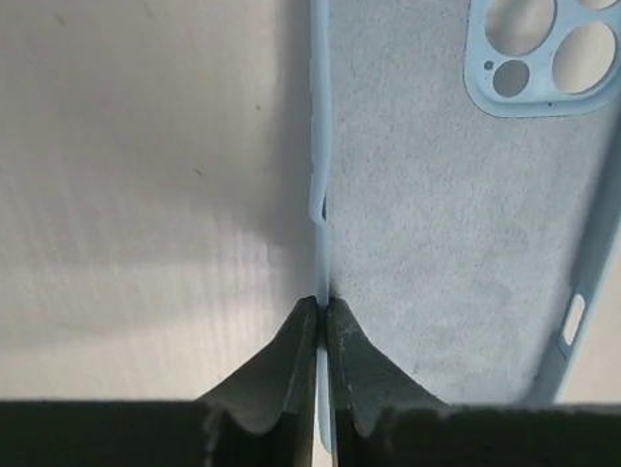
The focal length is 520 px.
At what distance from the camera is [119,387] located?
0.561 ft

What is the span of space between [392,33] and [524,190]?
0.228ft

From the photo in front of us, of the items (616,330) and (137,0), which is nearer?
(137,0)

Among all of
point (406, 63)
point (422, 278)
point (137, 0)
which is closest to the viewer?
point (137, 0)

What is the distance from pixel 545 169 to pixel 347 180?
0.06 m

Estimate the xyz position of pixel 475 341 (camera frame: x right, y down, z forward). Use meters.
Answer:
(0.064, 0.042, 0.199)

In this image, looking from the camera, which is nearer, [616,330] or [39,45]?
[39,45]

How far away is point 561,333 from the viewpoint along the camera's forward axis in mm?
207

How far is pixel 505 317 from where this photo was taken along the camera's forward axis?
194 mm

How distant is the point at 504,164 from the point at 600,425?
0.429 ft

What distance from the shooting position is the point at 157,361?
0.552 feet

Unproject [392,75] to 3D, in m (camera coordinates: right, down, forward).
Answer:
(0.020, -0.039, 0.128)

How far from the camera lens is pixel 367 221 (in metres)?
0.15

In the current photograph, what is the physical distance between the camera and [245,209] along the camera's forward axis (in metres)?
0.14

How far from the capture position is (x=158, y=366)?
0.17m

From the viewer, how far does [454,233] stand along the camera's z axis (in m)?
0.16

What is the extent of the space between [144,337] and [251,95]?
0.08m

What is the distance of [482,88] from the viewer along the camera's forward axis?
0.442ft

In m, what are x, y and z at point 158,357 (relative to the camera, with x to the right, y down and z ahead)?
(-0.048, 0.040, 0.167)

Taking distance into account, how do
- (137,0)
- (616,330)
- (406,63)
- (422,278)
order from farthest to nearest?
(616,330), (422,278), (406,63), (137,0)

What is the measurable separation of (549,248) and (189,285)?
0.12 metres

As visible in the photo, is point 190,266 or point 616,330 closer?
point 190,266
